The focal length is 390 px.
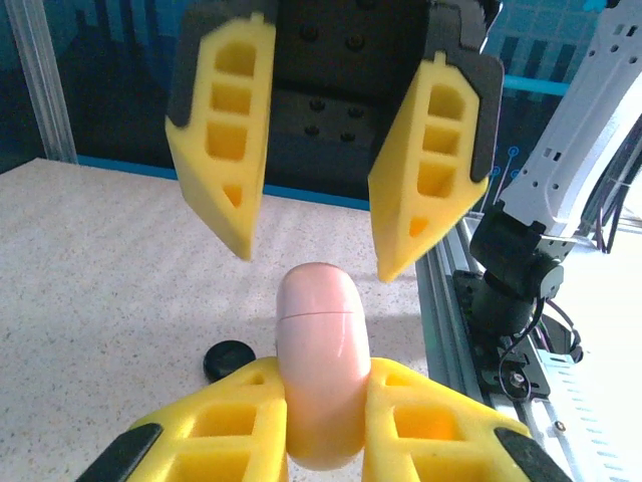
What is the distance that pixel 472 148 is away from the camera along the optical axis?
0.112 meters

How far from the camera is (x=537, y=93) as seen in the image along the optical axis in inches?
24.19

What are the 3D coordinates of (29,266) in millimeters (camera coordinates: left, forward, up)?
(354, 470, -32)

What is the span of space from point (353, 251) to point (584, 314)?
1.047 ft

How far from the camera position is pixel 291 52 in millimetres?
139

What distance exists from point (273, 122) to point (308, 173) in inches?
22.68

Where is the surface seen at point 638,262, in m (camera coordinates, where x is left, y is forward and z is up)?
(-0.532, 0.647, -0.037)

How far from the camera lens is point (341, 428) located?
75 millimetres

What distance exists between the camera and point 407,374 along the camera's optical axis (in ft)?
0.257

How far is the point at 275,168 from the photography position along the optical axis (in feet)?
2.430

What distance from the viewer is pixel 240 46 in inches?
4.22

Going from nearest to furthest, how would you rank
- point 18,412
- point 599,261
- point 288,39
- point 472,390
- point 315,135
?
point 288,39, point 315,135, point 18,412, point 472,390, point 599,261

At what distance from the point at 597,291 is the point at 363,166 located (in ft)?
1.366

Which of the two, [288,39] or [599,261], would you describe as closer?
[288,39]

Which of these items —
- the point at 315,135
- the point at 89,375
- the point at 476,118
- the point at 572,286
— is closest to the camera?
the point at 476,118

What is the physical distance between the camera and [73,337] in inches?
15.24

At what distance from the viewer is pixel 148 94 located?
0.705 m

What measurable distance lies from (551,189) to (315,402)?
1.181 ft

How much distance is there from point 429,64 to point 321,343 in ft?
0.283

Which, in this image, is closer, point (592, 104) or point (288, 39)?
point (288, 39)

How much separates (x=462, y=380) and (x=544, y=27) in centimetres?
52.2

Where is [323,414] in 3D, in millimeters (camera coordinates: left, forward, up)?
(0, 74, -33)

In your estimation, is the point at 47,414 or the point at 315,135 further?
the point at 47,414
